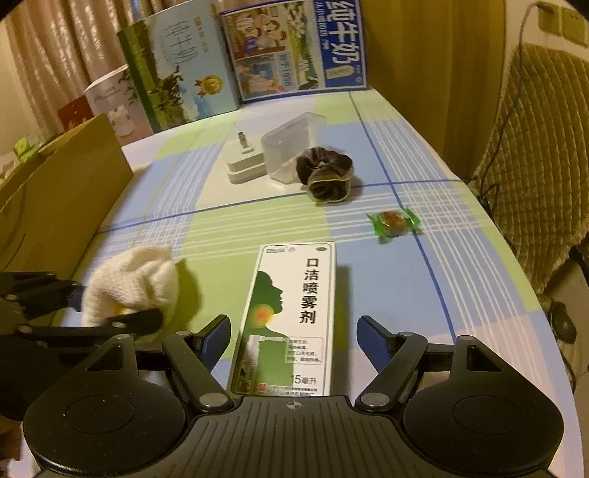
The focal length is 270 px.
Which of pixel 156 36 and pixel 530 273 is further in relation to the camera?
pixel 530 273

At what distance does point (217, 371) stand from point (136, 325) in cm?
6.4

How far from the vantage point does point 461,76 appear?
1.790 ft

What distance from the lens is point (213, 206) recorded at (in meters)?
0.304

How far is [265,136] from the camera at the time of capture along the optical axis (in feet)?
0.916

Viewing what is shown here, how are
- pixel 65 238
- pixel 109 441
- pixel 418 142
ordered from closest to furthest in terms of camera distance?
pixel 109 441 < pixel 65 238 < pixel 418 142

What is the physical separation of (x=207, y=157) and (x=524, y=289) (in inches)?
17.08

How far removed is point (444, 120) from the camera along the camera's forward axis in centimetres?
65.5

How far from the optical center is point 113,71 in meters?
0.426

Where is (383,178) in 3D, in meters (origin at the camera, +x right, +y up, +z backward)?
(0.101, 0.086, -0.291)

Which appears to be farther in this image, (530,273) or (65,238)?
(530,273)

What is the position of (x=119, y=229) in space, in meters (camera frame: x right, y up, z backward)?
(-0.230, 0.032, -0.312)

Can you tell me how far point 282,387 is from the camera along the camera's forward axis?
0.392 feet

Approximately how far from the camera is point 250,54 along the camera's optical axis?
459 mm

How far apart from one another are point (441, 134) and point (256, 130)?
1.943 feet

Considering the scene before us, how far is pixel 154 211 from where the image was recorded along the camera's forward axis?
322 mm

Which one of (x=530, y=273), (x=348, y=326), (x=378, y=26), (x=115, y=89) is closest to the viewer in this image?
(x=348, y=326)

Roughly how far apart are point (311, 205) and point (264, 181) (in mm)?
77

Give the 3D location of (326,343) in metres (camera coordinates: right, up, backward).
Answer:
(0.016, -0.044, -0.130)

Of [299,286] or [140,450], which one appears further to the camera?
[299,286]

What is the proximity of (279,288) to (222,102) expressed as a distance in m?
0.510

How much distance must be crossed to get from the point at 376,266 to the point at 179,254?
0.187 metres

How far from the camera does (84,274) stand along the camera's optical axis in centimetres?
26.7
